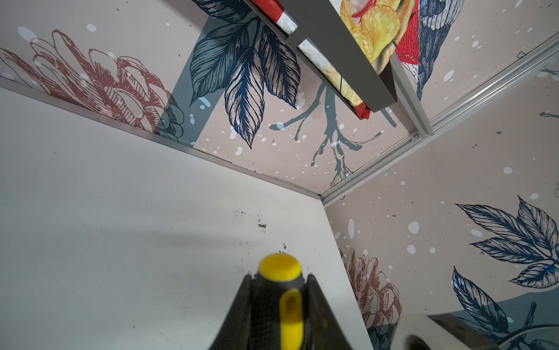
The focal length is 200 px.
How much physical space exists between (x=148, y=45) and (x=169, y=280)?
35.8 centimetres

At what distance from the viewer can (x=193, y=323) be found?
0.954 feet

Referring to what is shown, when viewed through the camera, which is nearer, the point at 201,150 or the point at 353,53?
the point at 353,53

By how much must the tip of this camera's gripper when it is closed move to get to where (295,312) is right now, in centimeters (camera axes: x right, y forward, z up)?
(0.7, -2.1, 0.2)

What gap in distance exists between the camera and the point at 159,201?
0.350 metres

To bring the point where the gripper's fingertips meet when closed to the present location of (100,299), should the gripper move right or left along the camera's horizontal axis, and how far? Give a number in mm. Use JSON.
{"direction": "left", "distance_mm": 217}

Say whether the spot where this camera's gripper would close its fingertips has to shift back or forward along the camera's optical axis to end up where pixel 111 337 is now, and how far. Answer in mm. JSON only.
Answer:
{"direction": "forward", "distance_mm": 136}

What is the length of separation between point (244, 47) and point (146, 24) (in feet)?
0.512

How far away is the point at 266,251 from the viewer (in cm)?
45.9

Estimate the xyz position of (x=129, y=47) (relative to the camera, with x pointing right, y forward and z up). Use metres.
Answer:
(-0.247, 0.325, 0.191)

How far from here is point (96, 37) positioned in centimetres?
30.5

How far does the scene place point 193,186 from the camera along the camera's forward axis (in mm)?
415

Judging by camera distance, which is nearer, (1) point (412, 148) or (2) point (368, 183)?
(1) point (412, 148)

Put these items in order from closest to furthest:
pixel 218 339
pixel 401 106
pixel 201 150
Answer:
1. pixel 218 339
2. pixel 201 150
3. pixel 401 106

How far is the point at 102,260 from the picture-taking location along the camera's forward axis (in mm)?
259

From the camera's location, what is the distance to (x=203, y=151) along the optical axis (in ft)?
1.683

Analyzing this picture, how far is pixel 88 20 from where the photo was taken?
28.9 centimetres

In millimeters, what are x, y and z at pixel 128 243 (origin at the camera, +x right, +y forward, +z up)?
(-219, 288, -100)

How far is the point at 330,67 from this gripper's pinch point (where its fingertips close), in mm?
250

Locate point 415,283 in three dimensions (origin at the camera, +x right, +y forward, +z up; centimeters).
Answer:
(39.3, 55.9, -30.1)

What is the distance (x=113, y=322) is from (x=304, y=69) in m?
0.494

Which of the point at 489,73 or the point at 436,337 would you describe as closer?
the point at 436,337

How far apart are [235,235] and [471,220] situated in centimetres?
59.8

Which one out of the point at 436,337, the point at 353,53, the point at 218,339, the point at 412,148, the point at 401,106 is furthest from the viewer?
the point at 412,148

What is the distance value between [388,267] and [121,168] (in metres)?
0.738

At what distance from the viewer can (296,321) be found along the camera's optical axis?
0.073 metres

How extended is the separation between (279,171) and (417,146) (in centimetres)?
45.7
